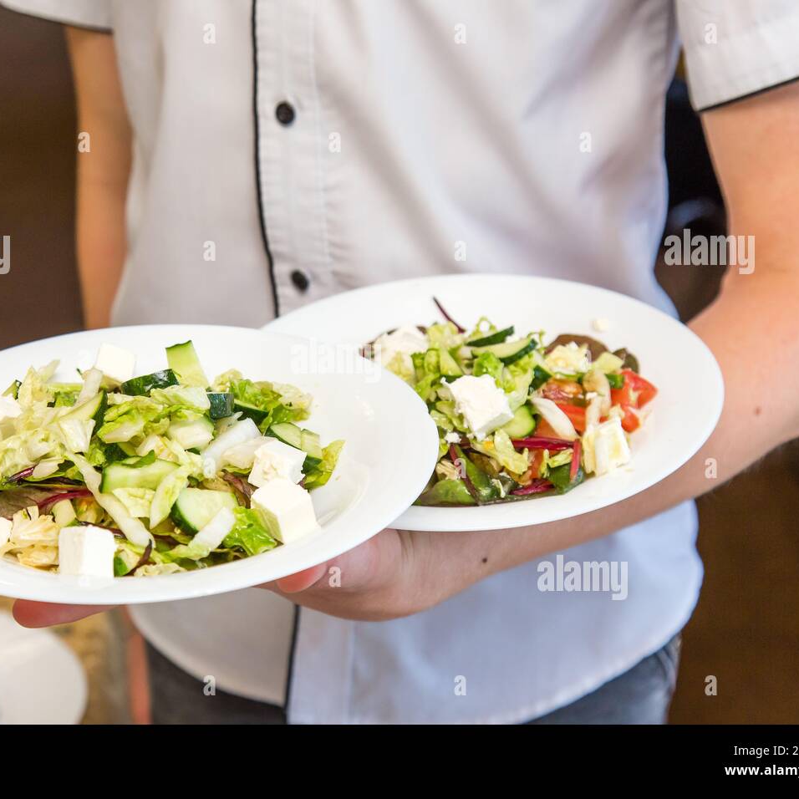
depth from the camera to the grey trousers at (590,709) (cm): 100.4
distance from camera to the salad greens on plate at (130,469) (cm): 71.7
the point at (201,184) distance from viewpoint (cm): 95.6
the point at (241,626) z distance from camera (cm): 100.9
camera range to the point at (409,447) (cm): 72.1
